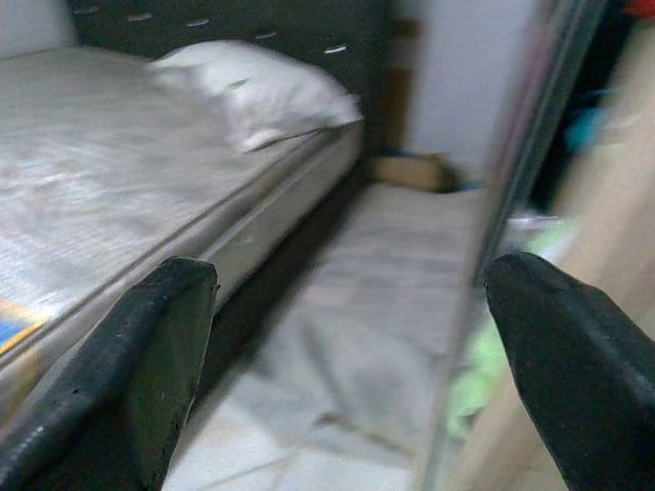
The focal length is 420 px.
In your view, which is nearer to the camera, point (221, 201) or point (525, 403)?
point (525, 403)

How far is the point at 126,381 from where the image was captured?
0.060 metres

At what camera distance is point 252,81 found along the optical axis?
3.544 ft

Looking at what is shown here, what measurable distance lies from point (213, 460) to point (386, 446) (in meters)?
0.340

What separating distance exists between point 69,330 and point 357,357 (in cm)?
63.2

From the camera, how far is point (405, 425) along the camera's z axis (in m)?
0.882

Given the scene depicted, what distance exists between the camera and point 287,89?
1066mm

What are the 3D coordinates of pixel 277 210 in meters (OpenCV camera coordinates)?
(-0.118, -0.071, 0.967)

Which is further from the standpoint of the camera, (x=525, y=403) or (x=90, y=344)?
(x=525, y=403)

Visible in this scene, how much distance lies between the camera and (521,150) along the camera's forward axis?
37.11 inches

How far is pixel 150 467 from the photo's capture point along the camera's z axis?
0.229ft

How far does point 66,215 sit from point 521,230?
0.925 metres

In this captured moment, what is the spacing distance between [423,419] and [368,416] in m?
0.116

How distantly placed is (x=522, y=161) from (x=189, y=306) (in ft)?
3.281

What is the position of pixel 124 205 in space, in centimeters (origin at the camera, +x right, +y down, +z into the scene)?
(-37.5, -6.6, 76.5)

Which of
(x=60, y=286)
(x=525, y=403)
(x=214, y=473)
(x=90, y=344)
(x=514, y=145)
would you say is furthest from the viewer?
(x=514, y=145)

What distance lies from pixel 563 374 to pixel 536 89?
0.990 m

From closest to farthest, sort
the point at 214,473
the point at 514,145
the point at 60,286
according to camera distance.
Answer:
the point at 60,286, the point at 214,473, the point at 514,145

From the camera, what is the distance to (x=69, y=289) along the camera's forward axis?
58.7 cm

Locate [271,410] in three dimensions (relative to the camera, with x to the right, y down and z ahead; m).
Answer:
(-0.121, 0.359, 0.884)

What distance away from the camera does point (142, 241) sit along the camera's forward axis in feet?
2.227

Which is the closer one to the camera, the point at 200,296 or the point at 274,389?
the point at 200,296

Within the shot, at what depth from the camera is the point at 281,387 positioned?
0.933 meters
